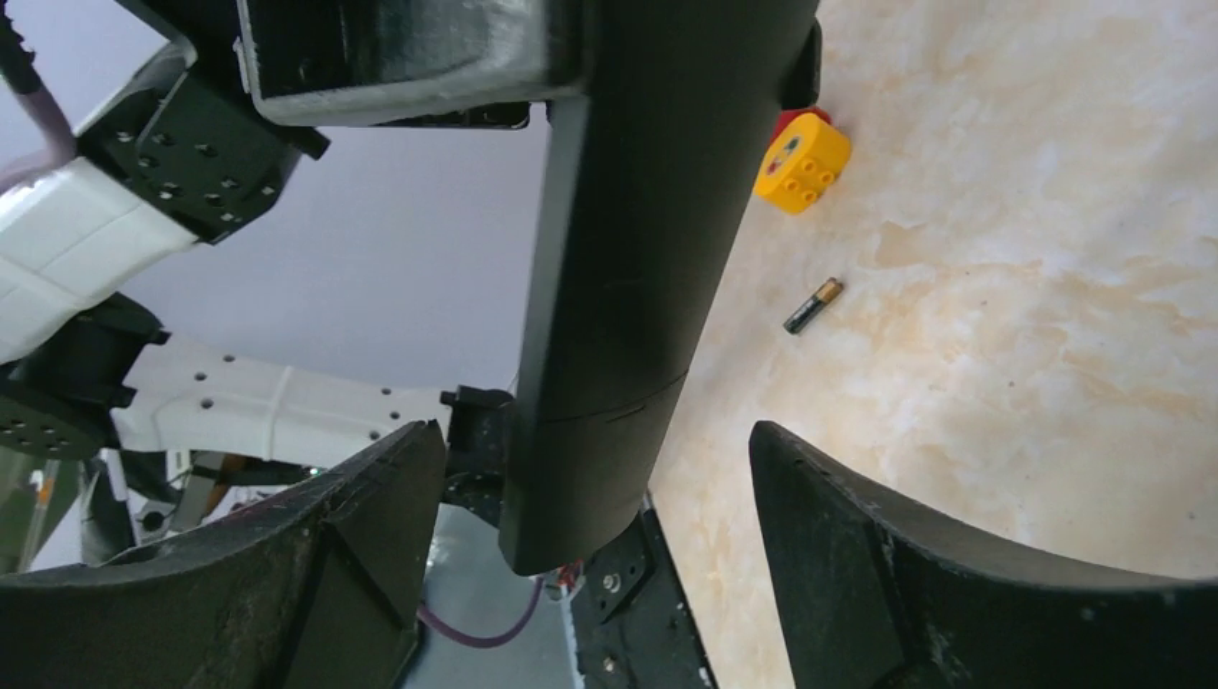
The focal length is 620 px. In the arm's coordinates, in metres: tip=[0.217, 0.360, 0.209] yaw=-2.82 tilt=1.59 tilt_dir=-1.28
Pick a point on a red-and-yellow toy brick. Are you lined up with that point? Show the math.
Red-and-yellow toy brick: at (809, 150)
Spot straight below the gripper: (1026, 602)
Offset right in the picture: about 0.009 m (as if seen from straight overhead; perspective puts the point's pixel left of the landing spot)
Offset up in the picture: about 0.275 m
Picture right, in the arm's axes = (cos(yaw), sin(yaw)) = (cos(-2.82), sin(-2.82)) = (-0.949, -0.316)
Picture up, in the arm's axes = (-sin(yaw), cos(yaw)) = (0.316, -0.949)
Move = offset right * picture right + offset up * picture up = 0.009 * (-0.949, -0.316) + 0.275 * (0.316, -0.949) = (0.078, -0.264) m
Target = tip + move = (0.217, 0.360) + (0.078, -0.264) = (0.295, 0.096) m
Length of the move = sqrt(0.078^2 + (-0.264)^2) = 0.275 m
Lined up (within 0.02 m)? 0.275 >= 0.02, so no
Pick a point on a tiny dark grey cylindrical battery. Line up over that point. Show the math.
Tiny dark grey cylindrical battery: at (830, 287)
Spot straight below the gripper: (1026, 602)
Offset right in the picture: about -0.025 m
Offset up in the picture: about 0.192 m
Picture right, in the arm's axes = (cos(yaw), sin(yaw)) = (cos(-2.82), sin(-2.82)) = (-0.949, -0.316)
Picture up, in the arm's axes = (-sin(yaw), cos(yaw)) = (0.316, -0.949)
Move = offset right * picture right + offset up * picture up = -0.025 * (-0.949, -0.316) + 0.192 * (0.316, -0.949) = (0.084, -0.174) m
Target = tip + move = (0.217, 0.360) + (0.084, -0.174) = (0.301, 0.186) m
Length of the move = sqrt(0.084^2 + (-0.174)^2) = 0.193 m
Lined up before moving (within 0.02 m)? 0.193 >= 0.02, so no
